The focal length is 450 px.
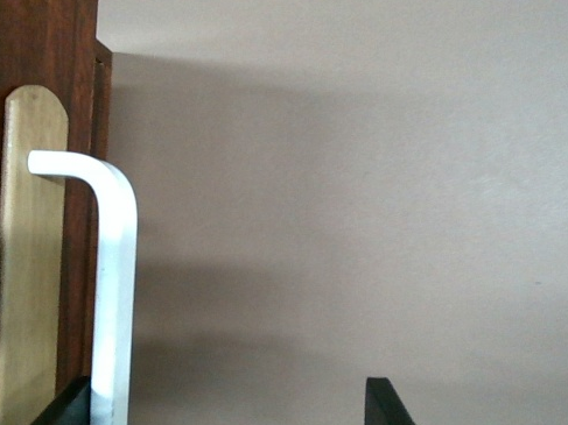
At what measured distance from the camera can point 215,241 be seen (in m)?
0.285

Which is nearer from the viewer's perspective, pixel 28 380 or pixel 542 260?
pixel 28 380

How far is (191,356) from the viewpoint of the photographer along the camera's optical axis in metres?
0.284

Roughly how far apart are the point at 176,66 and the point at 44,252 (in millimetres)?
180

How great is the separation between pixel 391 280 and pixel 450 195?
0.199ft

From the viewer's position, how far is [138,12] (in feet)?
0.978

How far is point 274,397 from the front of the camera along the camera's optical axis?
0.277 m

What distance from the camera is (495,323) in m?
0.263

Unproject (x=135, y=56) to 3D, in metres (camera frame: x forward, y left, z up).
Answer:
(0.297, 0.098, 0.103)

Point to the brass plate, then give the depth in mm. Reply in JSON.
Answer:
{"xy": [29, 262], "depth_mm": 142}

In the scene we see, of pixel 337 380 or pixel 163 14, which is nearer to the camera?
pixel 337 380

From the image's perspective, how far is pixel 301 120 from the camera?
281mm

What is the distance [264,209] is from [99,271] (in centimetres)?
15.5

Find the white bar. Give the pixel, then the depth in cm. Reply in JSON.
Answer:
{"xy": [113, 331], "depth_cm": 13.4}

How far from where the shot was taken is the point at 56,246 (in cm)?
15.5

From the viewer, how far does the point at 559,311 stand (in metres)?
0.259

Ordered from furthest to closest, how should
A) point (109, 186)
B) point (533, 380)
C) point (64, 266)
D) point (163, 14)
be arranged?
point (163, 14), point (533, 380), point (64, 266), point (109, 186)

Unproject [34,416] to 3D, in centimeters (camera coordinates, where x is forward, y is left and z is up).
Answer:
(14.2, 8.3, -6.8)

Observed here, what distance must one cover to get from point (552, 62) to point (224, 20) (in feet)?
0.639
